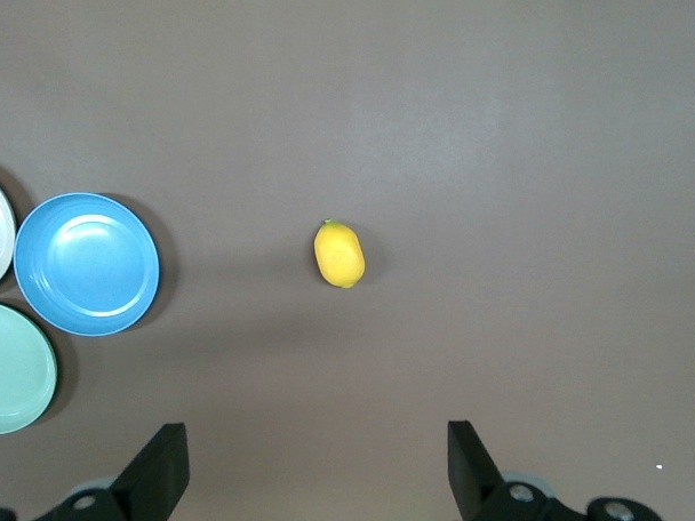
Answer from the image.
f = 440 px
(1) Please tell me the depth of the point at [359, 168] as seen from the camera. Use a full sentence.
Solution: Along the camera's viewing axis, the point at [359, 168] is 59.3 cm out.
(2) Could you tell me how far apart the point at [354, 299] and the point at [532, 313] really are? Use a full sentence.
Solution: The distance separating the point at [354, 299] and the point at [532, 313] is roughly 25.0 cm.
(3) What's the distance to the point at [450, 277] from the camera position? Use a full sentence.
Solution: From the lens, the point at [450, 277] is about 61.4 cm away.
